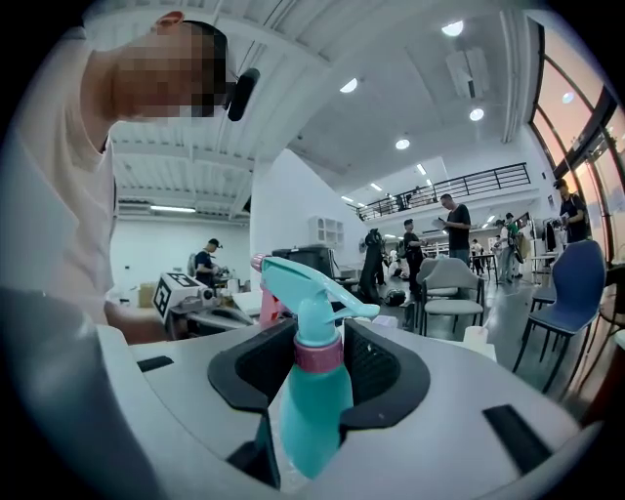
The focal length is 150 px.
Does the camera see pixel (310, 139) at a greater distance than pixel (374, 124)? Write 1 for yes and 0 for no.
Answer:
1
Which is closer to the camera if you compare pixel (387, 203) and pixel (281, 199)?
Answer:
Pixel (281, 199)
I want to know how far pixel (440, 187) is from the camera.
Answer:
About 4.59 m
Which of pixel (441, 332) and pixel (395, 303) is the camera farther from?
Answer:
Pixel (395, 303)
